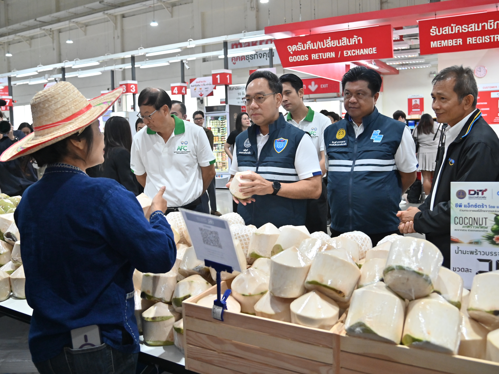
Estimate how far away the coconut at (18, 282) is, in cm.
185.0
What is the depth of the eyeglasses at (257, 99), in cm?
196.3
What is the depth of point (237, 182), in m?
1.80
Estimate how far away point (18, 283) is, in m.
1.79
